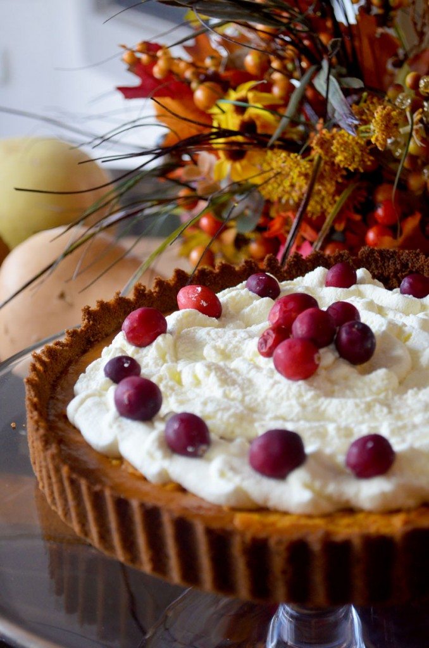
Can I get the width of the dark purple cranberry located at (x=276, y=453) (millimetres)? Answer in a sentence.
The real width of the dark purple cranberry located at (x=276, y=453) is roughly 17 mm.
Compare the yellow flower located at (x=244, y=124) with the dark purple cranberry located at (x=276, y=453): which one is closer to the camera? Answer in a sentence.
Between the yellow flower located at (x=244, y=124) and the dark purple cranberry located at (x=276, y=453), the one more in the foreground is the dark purple cranberry.
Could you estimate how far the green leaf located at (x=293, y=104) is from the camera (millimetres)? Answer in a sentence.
The distance from the camera to the green leaf located at (x=293, y=104) is 555 mm.
